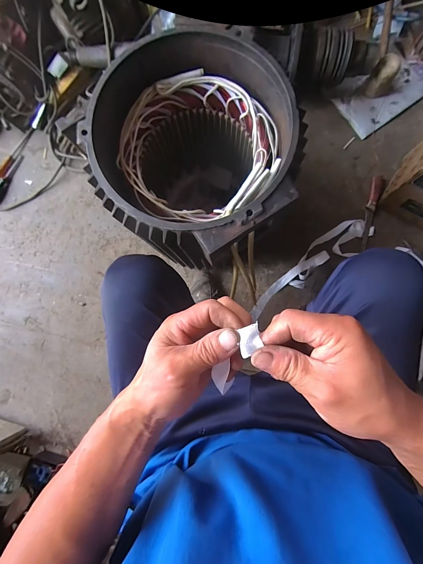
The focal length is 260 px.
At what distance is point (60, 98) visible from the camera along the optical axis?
89.3cm

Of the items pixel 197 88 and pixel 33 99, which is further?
pixel 33 99

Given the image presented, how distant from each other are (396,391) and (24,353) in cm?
101.4

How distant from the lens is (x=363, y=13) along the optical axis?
911 mm

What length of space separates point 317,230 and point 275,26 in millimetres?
661

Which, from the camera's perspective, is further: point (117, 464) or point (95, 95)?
point (95, 95)

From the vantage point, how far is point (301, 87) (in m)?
0.798

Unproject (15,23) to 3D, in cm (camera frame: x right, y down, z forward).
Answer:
(-59.1, -77.7, 78.5)

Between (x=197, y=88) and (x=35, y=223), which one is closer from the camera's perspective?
(x=197, y=88)

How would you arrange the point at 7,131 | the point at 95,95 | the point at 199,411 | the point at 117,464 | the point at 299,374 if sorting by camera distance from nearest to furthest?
the point at 299,374 < the point at 117,464 < the point at 199,411 < the point at 95,95 < the point at 7,131

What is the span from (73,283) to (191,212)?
582 millimetres

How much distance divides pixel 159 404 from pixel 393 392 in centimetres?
17.2

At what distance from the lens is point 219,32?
0.439m

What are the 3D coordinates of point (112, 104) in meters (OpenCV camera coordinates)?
(-0.175, -0.314, 0.462)

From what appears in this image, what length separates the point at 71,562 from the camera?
0.238 m

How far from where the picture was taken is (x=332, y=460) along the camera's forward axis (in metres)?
0.300

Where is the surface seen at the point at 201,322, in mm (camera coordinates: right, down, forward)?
(-9, 36, 228)

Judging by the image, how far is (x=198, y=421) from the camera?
1.192ft

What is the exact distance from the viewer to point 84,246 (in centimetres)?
88.8

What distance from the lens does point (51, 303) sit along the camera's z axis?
2.858 ft

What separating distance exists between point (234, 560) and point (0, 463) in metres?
0.919

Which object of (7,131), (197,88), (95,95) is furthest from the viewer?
(7,131)

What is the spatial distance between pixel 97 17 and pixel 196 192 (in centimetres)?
58.9
